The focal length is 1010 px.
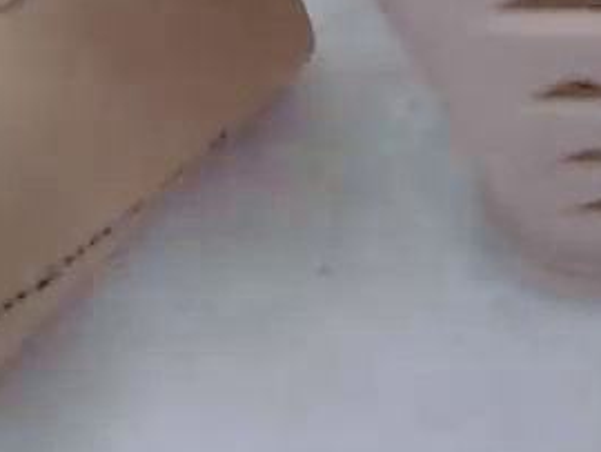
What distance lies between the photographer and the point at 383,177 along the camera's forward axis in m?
0.20

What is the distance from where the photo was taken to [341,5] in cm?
21.3

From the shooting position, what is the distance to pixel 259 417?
0.19 meters

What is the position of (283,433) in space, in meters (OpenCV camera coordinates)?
(-0.003, 0.038, 0.186)

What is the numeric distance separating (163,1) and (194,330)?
0.223 feet

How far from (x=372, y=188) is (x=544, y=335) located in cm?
4.4

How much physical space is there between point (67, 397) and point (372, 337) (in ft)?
0.20

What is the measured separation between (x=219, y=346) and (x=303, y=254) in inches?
0.93

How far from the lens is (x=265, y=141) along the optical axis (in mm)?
206

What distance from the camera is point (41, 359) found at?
204 millimetres

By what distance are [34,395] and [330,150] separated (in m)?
0.07

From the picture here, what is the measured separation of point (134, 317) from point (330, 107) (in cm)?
5.6

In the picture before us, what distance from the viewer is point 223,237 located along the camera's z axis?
0.661 feet

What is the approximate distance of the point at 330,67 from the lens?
0.21 metres

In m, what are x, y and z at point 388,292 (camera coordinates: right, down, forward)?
(0.016, 0.012, 0.189)

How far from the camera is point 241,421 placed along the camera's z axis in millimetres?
189

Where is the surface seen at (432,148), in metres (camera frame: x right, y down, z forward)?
(0.026, -0.015, 0.196)

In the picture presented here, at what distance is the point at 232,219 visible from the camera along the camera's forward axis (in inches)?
7.96
